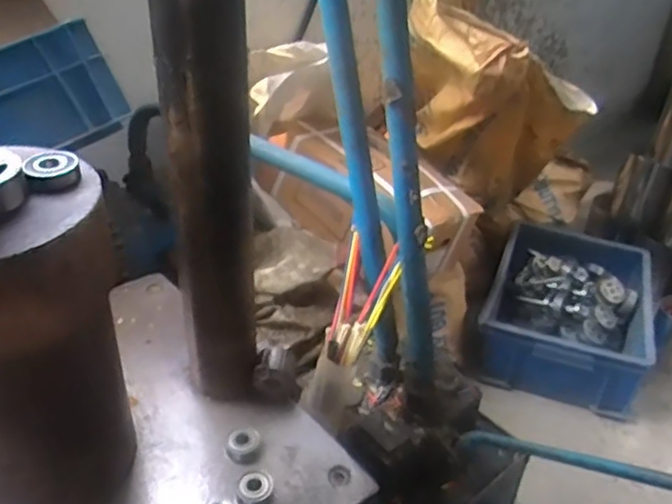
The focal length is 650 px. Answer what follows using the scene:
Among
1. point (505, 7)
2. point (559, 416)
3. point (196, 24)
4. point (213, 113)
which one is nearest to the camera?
point (196, 24)

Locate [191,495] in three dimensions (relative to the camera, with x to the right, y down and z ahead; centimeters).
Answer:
(-11.8, 19.8, 52.7)

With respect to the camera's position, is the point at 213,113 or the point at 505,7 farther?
the point at 505,7

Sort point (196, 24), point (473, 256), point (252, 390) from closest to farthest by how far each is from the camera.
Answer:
point (196, 24)
point (252, 390)
point (473, 256)

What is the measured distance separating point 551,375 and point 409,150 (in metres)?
0.753

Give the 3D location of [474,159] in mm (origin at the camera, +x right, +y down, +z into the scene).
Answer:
(263, -175, 1229)

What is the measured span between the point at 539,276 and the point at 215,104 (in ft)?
3.218

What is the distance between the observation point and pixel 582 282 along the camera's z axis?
129.6 centimetres

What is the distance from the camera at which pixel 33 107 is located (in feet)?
2.237

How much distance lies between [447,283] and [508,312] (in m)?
0.187

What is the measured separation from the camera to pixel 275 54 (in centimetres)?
115.2

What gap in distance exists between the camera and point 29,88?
676 millimetres

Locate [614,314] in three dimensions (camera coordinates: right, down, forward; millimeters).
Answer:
(548, 123, 1272)

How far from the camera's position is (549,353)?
45.42 inches

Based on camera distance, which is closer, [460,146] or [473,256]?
[460,146]

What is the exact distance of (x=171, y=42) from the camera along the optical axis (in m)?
0.428

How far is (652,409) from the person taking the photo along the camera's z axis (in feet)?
3.958

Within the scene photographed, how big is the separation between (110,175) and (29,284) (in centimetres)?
58.7

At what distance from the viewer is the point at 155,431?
0.579 meters

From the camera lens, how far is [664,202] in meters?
1.361

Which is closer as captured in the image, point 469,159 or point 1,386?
point 1,386

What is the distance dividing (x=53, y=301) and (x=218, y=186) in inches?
6.20

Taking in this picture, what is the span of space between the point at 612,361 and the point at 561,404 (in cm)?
12.1
